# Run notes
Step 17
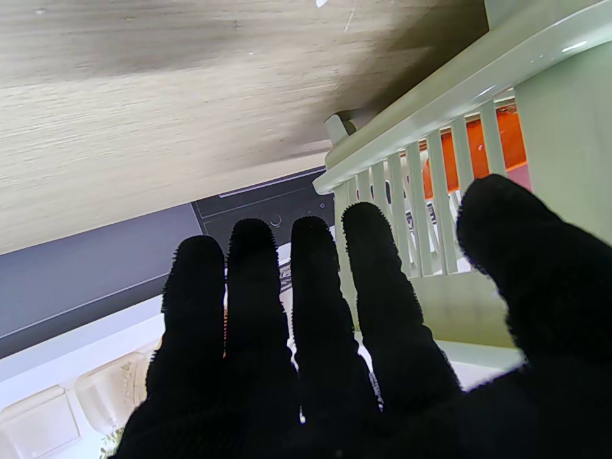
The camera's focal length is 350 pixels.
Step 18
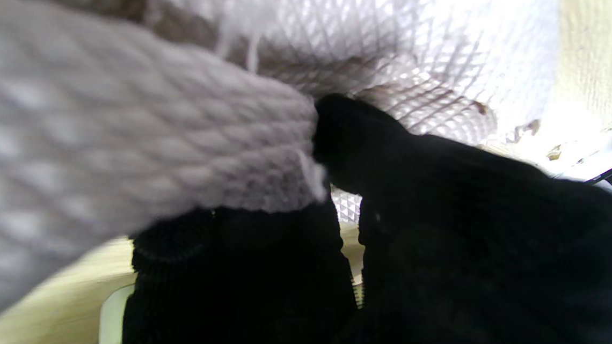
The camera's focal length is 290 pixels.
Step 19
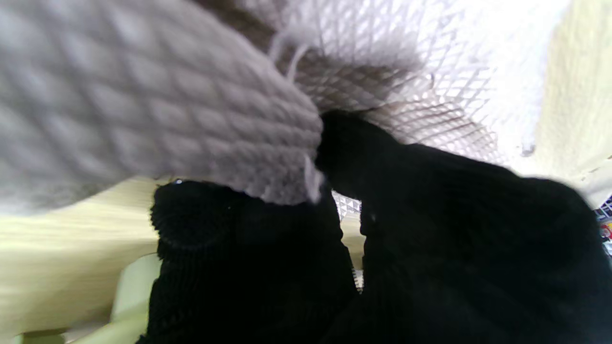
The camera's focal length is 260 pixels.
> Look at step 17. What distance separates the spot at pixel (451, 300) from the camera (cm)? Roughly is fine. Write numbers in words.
Nineteen centimetres
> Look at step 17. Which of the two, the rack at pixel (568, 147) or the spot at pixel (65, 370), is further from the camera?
The spot at pixel (65, 370)
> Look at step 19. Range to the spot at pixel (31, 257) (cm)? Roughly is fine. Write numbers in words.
Twelve centimetres
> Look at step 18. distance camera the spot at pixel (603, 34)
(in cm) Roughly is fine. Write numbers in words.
Thirteen centimetres
